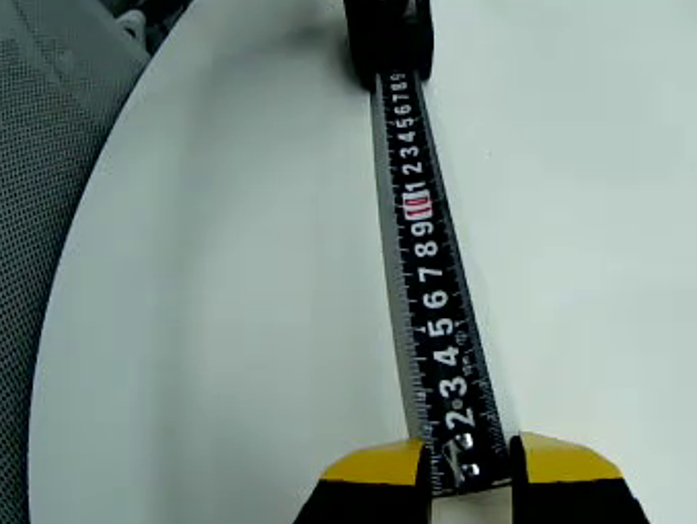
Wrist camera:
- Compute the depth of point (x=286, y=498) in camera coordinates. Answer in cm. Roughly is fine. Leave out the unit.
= 13
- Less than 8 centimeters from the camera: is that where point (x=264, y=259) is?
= No
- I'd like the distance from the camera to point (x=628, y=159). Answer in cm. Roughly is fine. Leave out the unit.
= 16
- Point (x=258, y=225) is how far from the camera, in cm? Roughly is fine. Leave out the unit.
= 19
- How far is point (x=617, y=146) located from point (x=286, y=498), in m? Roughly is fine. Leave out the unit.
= 0.20
